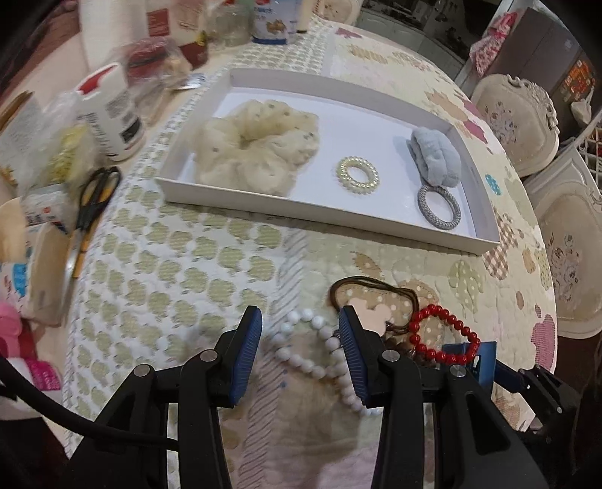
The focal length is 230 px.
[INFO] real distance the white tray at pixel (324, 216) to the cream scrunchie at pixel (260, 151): 73 millimetres
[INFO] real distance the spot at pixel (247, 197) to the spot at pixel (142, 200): 105 millimetres
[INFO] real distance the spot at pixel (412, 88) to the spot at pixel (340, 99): 240 millimetres
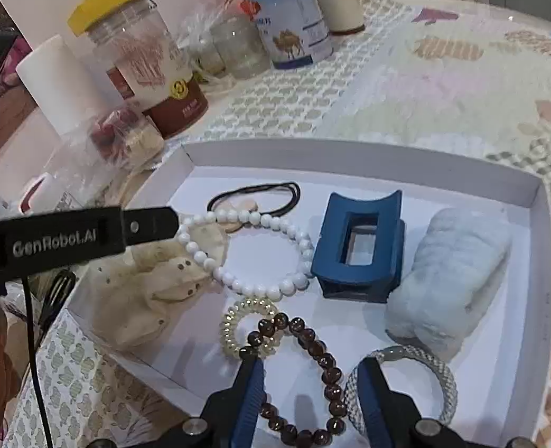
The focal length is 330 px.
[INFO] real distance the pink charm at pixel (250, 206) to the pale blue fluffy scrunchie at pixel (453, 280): 174 millimetres
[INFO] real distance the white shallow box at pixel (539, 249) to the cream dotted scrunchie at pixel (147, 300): 262 millimetres
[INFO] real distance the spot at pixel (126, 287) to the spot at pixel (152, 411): 93 millimetres
